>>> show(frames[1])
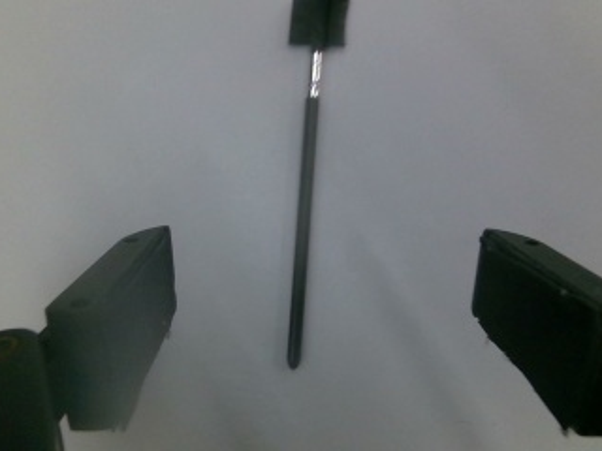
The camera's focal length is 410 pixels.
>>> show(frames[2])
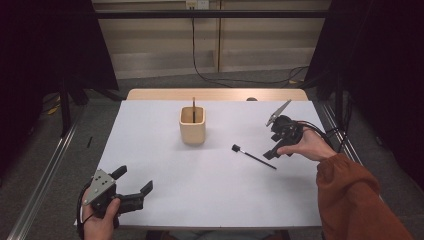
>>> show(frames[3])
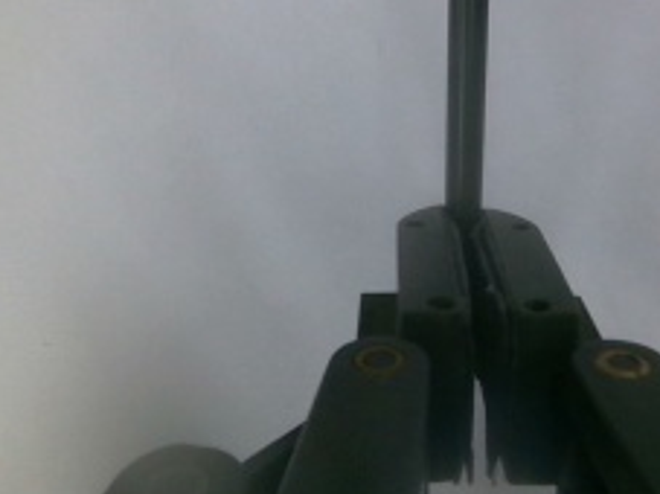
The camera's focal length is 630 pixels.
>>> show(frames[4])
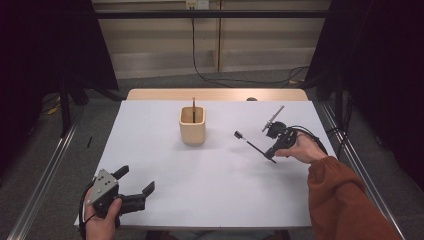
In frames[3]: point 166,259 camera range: 15.9 cm.
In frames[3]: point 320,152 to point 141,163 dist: 4.5 cm.
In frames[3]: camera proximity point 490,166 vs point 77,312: Point 490,166.
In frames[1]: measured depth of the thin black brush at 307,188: 17.5 cm.
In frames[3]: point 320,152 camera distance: 14.7 cm.
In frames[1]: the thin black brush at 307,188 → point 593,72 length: 13.1 cm.
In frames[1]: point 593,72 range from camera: 17.7 cm.
